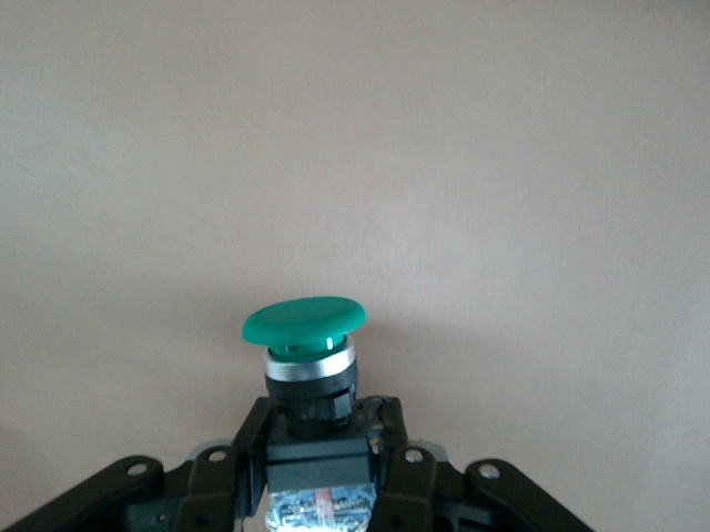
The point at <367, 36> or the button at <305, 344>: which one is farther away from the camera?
the point at <367, 36>
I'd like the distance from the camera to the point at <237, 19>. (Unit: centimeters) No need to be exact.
30 centimeters
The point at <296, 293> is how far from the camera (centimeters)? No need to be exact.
29 centimeters
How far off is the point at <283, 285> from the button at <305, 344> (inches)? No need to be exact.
6 inches
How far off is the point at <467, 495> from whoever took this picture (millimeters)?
107 millimeters
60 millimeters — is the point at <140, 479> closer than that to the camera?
no
